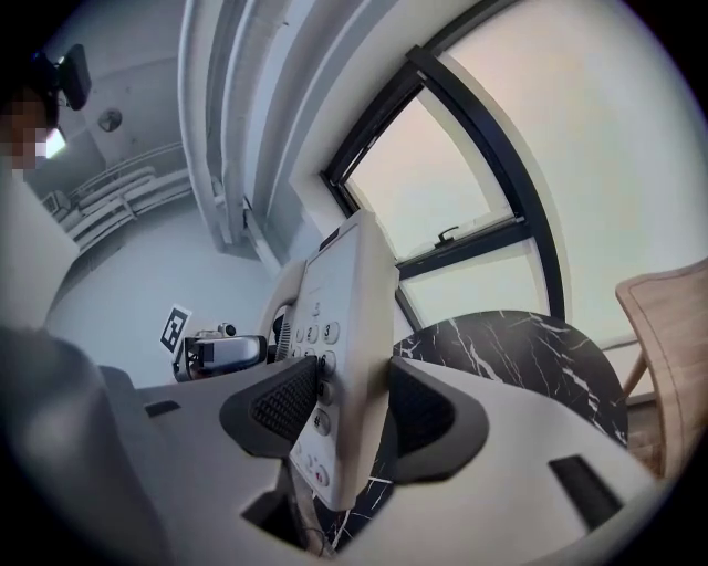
Give a pixel on the keypad, and its distance along the optical axis in cm.
313,331, 11 centimeters
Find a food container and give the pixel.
I can't tell, because I don't see any food container.
I want the one farther from the camera, pixel 211,316 or pixel 410,262.
Pixel 211,316, it's more distant.
